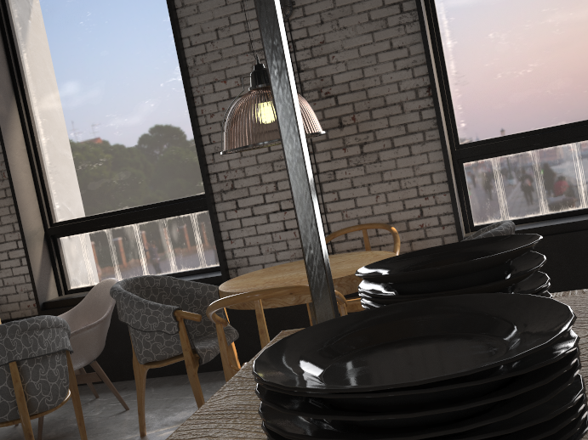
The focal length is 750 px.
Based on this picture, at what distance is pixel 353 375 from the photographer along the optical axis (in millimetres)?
733

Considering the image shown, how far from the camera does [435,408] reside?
23.6 inches

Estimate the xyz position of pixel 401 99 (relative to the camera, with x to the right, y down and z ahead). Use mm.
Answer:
(685, -773, 4904)

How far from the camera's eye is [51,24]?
19.1 feet

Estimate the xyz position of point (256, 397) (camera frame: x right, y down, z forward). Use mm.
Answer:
(-52, 246, 1043)

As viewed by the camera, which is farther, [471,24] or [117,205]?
[117,205]

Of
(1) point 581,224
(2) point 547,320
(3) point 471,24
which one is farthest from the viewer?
(3) point 471,24

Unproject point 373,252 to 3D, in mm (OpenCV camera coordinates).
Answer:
(432, 178, 4122)

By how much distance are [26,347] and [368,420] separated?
3.05 meters

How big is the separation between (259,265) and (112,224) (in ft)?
4.36

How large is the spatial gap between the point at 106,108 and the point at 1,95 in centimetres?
81

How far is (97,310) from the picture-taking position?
5.04 m

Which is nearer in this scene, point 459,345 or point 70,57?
point 459,345

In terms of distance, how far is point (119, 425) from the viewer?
14.9 ft

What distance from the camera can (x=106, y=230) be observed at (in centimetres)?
590

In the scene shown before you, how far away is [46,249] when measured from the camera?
5920 millimetres

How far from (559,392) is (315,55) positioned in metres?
4.56

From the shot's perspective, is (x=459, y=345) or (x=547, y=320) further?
(x=459, y=345)

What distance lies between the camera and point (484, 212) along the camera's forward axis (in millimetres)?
5145

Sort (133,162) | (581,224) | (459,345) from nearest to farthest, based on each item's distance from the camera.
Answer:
(459,345) < (581,224) < (133,162)

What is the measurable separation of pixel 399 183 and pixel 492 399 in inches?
174

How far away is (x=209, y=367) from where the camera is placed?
544 centimetres

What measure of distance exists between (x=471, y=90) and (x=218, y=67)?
5.61ft
